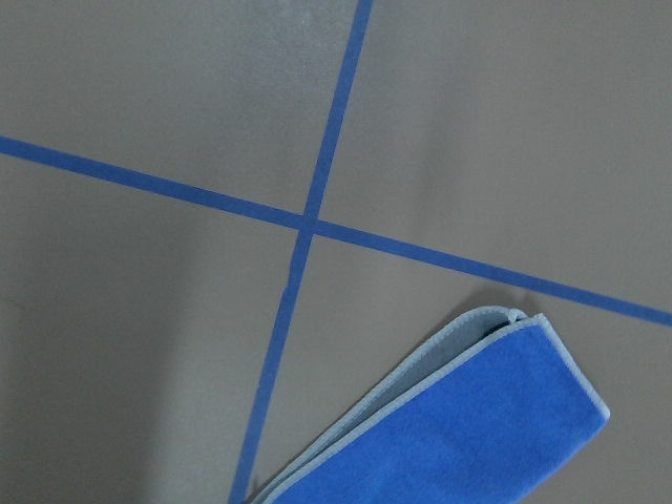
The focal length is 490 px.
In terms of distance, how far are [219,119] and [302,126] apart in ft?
0.179

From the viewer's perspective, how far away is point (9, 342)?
0.295 metres

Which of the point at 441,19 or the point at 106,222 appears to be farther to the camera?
the point at 441,19

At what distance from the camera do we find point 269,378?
1.057 ft

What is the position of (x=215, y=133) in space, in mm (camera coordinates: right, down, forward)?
(-79, -76, 317)

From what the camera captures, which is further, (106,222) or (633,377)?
(633,377)

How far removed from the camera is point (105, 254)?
0.305m

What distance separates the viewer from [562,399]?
14.04 inches

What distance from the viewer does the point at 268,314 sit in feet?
1.057

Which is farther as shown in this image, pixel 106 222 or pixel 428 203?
pixel 428 203

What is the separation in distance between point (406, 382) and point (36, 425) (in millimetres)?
238

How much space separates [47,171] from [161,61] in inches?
3.89

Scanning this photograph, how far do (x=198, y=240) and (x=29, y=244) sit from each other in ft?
0.329

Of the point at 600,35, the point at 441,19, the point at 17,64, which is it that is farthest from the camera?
the point at 600,35

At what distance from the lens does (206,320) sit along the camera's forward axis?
0.315 metres

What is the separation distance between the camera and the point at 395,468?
33.5 centimetres

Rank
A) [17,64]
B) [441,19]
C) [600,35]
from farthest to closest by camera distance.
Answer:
[600,35], [441,19], [17,64]

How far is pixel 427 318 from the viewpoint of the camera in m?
0.343

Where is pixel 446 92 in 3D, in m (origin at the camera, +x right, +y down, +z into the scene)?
(0.078, -0.112, 0.346)

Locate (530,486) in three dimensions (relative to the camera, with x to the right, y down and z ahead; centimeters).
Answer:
(14.1, 17.2, 35.2)

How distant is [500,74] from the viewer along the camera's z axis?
353 mm

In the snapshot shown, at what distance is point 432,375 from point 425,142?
164mm

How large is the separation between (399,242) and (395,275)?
2.4 centimetres
